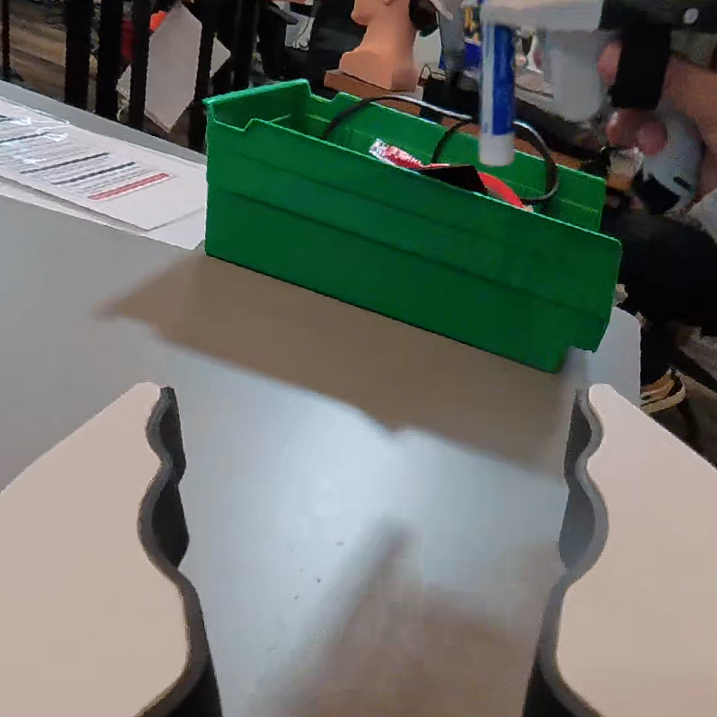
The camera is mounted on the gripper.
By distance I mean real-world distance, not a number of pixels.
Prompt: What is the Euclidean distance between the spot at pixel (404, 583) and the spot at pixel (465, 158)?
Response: 0.461 metres

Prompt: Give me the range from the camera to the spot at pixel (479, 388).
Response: Around 0.461 metres.

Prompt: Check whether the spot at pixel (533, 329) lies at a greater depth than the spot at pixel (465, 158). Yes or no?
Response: No

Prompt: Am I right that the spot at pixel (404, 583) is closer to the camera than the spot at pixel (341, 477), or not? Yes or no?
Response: Yes

